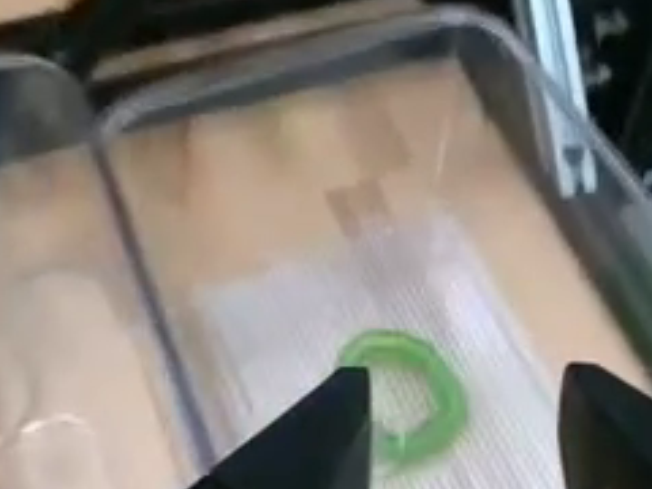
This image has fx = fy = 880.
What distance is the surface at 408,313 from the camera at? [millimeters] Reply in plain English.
Along the camera's viewing axis, the surface at 408,313 is 370 millimeters out.
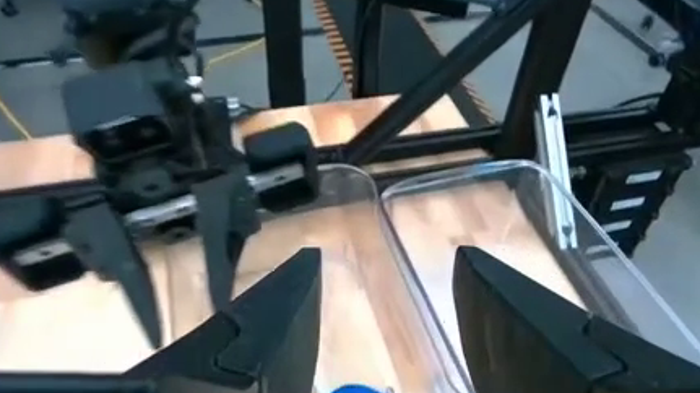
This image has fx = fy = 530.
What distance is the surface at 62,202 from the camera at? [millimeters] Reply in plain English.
Along the camera's viewing axis, the surface at 62,202 is 289 millimeters out.
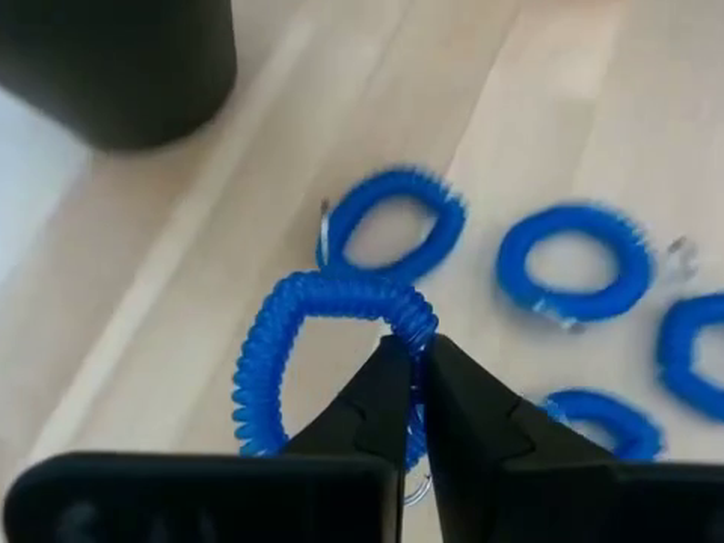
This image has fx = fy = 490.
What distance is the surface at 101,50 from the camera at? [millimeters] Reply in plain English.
Along the camera's viewing axis, the surface at 101,50 is 141 millimeters out.
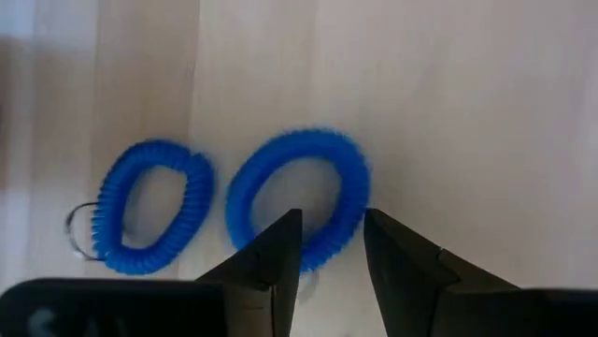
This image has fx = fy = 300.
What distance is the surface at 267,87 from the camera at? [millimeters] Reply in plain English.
Along the camera's viewing axis, the surface at 267,87 is 118 millimeters out.
